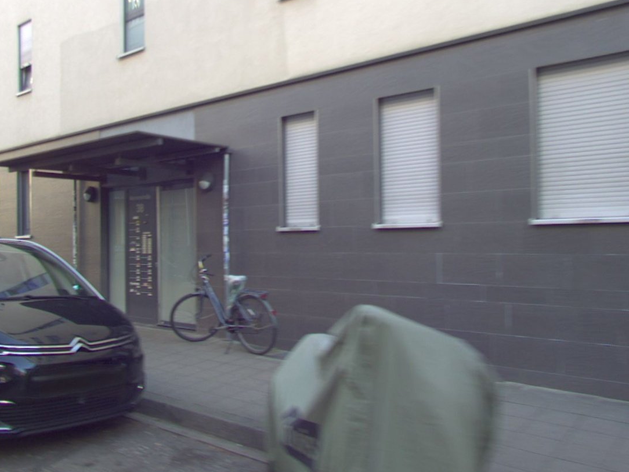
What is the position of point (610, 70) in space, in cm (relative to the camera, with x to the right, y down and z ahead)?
(252, -138, 521)

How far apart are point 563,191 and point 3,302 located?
16.2 ft

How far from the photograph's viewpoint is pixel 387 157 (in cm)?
647

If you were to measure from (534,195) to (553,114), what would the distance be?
75 centimetres

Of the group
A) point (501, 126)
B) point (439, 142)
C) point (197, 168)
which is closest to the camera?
point (501, 126)

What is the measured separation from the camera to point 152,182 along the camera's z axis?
28.5ft

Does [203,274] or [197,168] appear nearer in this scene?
[203,274]

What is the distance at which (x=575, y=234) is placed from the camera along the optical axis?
528cm

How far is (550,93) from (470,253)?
1.59m

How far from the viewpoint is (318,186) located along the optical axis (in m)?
6.91

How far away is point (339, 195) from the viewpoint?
667 centimetres

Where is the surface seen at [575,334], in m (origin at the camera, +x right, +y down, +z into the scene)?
(2.24, 0.82, 5.27)

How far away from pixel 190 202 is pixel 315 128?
2.45 meters

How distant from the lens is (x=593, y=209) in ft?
17.5

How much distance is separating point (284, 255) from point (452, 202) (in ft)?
7.28

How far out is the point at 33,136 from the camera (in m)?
10.9

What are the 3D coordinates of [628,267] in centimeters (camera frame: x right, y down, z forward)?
(257, 25, 504)

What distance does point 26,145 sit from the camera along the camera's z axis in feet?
36.1

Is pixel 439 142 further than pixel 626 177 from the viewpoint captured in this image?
Yes

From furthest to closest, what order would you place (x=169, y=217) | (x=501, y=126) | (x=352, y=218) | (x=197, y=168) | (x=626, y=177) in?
(x=169, y=217) > (x=197, y=168) > (x=352, y=218) > (x=501, y=126) > (x=626, y=177)

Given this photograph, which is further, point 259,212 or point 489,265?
point 259,212

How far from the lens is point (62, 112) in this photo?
10.2 m

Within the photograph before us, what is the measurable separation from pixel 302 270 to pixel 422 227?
5.32ft
